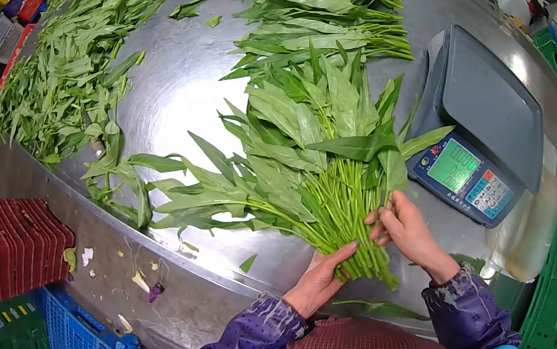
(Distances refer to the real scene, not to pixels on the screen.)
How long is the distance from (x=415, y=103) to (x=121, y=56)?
0.71 metres

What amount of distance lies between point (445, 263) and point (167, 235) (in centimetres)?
46.6

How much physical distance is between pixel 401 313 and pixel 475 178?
1.013 feet

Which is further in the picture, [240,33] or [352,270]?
[240,33]

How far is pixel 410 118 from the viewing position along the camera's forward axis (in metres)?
0.43

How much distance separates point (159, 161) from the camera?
441mm

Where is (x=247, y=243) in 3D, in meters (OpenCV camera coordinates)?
(-0.056, 0.124, 0.428)

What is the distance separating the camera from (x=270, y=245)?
0.42m

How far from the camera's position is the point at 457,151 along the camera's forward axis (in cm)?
35.7

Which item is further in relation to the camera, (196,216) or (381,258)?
(196,216)

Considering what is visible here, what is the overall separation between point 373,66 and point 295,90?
8.40 inches

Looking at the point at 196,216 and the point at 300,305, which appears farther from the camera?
the point at 196,216

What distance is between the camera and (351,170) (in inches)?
14.61

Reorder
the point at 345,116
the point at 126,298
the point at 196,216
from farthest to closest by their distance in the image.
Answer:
1. the point at 126,298
2. the point at 196,216
3. the point at 345,116

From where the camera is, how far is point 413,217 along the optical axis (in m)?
0.28

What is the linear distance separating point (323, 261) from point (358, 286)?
0.540 feet

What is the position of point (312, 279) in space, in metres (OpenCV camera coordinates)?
(0.051, 0.154, 0.335)

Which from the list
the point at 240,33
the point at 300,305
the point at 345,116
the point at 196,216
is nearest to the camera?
the point at 300,305

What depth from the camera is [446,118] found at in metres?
0.34

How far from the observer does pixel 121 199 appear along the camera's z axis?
1.440 feet

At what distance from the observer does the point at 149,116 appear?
17.92 inches

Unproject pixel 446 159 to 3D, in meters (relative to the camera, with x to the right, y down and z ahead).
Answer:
(0.310, -0.033, 0.373)

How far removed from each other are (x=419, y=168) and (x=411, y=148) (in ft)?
0.16
